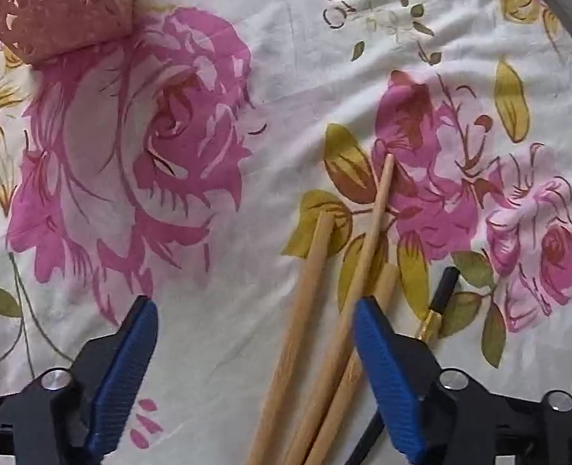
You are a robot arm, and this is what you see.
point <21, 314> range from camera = 15.2 centimeters.
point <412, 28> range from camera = 17.9 centimeters.
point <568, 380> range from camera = 15.8 centimeters.
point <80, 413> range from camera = 6.6 centimeters.
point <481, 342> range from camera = 16.0 centimeters.
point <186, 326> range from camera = 15.6 centimeters.
